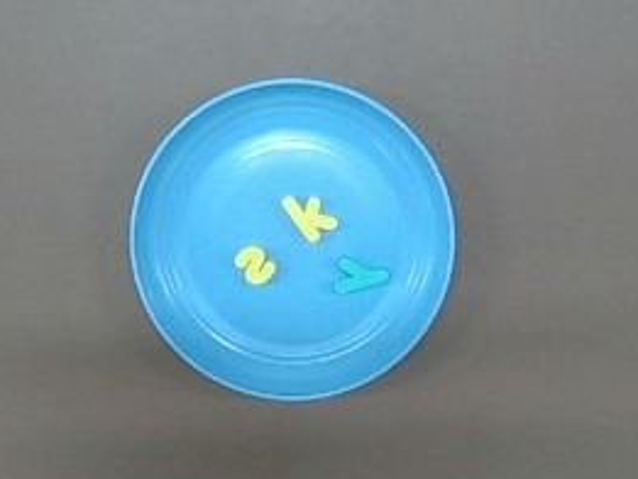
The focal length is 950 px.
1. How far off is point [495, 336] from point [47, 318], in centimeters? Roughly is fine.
The estimated distance from point [495, 336] to point [47, 318] is 29 centimeters.
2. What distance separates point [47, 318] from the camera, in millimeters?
Measured from the camera, point [47, 318] is 604 millimeters away.
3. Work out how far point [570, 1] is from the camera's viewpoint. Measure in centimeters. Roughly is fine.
Point [570, 1] lies at roughly 59 centimeters from the camera.
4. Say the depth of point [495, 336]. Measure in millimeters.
The distance between the lens and point [495, 336] is 612 millimeters.
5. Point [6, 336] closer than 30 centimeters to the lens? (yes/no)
no
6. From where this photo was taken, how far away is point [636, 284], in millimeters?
The distance between the lens and point [636, 284] is 610 millimeters.
